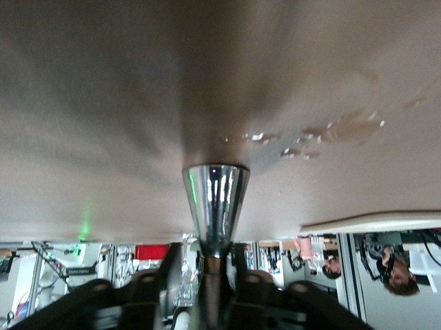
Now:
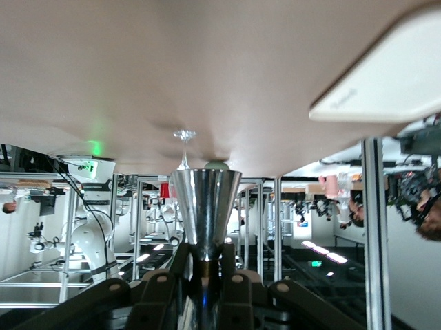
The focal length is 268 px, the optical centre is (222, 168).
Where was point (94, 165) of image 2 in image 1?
[81, 248]
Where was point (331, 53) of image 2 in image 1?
[323, 218]
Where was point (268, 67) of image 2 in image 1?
[275, 221]
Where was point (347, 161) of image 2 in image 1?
[321, 234]
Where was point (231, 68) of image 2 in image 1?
[247, 222]
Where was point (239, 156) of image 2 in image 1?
hidden
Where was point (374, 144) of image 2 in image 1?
[347, 238]
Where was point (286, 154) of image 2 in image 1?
[270, 235]
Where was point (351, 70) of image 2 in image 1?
[335, 221]
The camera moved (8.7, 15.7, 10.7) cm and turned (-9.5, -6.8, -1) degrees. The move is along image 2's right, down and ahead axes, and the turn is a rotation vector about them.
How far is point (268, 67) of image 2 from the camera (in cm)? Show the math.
In image 1: (275, 221)
Lens distortion: small
Corrected for the turn = (275, 221) rotated by (9.5, 6.8, 1) degrees = (307, 178)
Parallax in y = 178 - 67 = 111 px
Pixels from centre = 178 - 168 = 10 px
Depth = (focal length * move down - pixels from centre * move ahead) / parallax = (268 * 15.7 - 10 * 10.7) / 111 = (4207.6 - 107) / 111 = 4100.6 / 111 = 36.9 cm
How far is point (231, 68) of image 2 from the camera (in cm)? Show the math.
In image 1: (247, 222)
Lens distortion: small
Corrected for the turn = (247, 222) rotated by (9.5, 6.8, 1) degrees = (278, 178)
Parallax in y = 178 - 68 = 110 px
Pixels from centre = 178 - 168 = 10 px
Depth = (focal length * move down - pixels from centre * move ahead) / parallax = (268 * 15.7 - 10 * 10.7) / 110 = (4207.6 - 107) / 110 = 4100.6 / 110 = 37.3 cm
